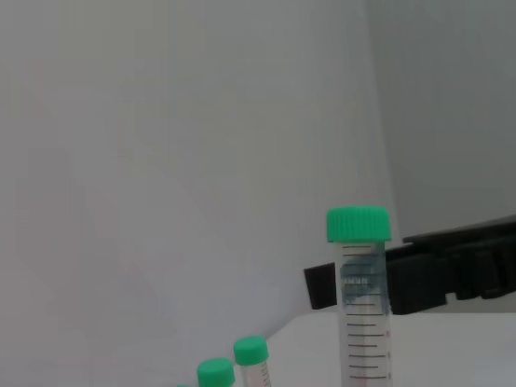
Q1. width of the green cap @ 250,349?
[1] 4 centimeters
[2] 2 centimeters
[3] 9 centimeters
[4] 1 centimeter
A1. 2

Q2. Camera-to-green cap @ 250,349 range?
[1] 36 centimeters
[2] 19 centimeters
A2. 1

